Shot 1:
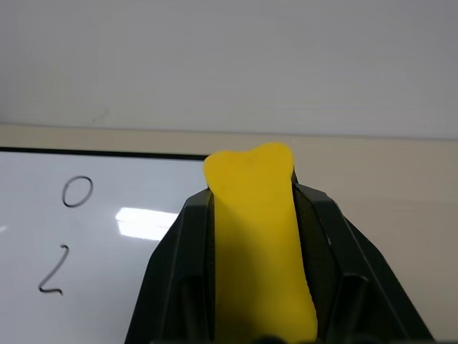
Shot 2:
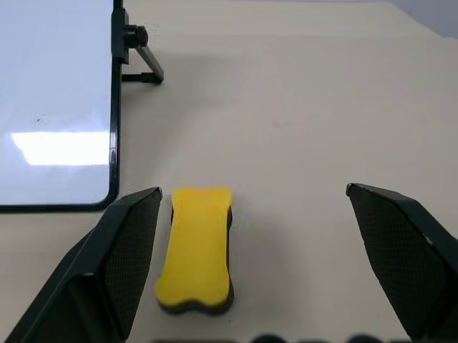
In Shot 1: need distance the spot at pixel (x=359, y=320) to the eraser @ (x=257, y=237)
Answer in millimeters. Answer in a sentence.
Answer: They're about 34 mm apart.
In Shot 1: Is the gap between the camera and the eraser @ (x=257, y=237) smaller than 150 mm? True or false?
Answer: true
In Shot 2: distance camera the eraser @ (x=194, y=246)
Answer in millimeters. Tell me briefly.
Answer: 139 mm from the camera.
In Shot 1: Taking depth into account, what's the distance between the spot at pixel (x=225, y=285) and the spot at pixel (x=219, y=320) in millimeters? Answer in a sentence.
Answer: The distance is about 9 mm.
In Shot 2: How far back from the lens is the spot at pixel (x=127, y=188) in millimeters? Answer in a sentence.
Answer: It's 176 mm away.
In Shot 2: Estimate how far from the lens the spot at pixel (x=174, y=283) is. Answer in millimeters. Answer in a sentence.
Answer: I'd estimate 127 mm.
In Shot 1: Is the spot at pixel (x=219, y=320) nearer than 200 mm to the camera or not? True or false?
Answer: true
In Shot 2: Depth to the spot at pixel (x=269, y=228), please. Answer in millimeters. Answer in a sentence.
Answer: It's roughly 163 mm from the lens.
